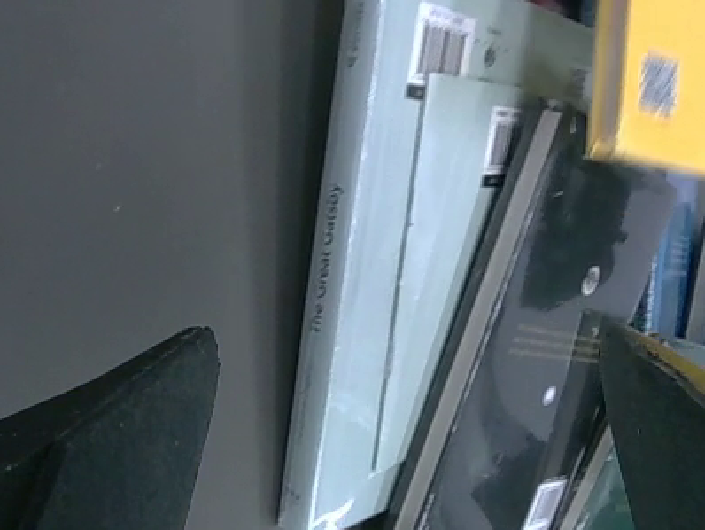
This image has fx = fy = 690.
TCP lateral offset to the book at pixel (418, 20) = 3mm right
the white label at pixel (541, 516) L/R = right
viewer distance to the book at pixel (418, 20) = 236mm
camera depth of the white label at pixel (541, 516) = 374mm
